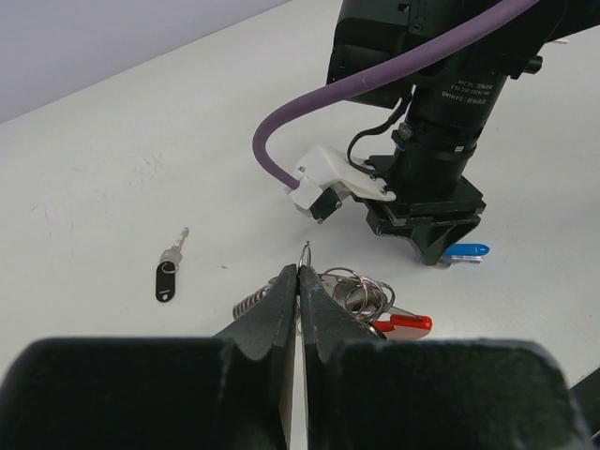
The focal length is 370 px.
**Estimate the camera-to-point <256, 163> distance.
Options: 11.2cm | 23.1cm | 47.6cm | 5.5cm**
47.6cm

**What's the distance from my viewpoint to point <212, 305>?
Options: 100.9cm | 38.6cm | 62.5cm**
38.6cm

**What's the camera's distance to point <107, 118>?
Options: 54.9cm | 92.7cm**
54.9cm

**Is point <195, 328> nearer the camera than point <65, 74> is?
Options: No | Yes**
Yes

